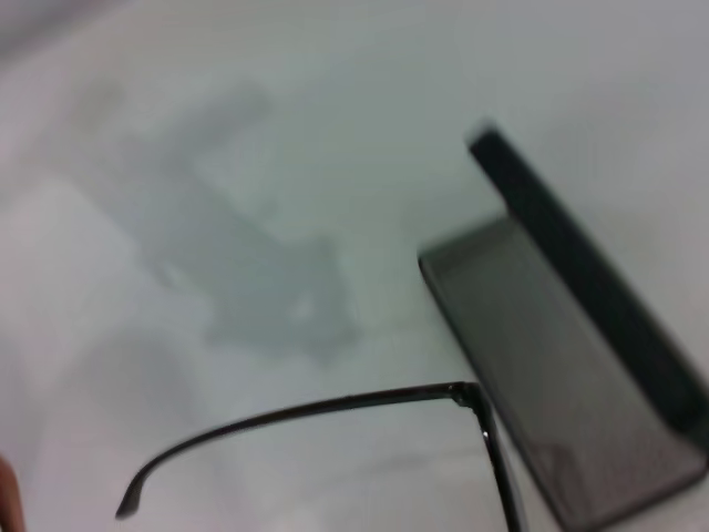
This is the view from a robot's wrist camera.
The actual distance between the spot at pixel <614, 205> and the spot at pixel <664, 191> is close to 2.6 cm.
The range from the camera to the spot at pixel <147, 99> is 45.1 cm.
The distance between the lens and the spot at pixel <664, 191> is 35.2 cm.
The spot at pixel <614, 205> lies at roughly 35.4 cm from the camera.
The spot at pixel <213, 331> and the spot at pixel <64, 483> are 10.7 cm apart.
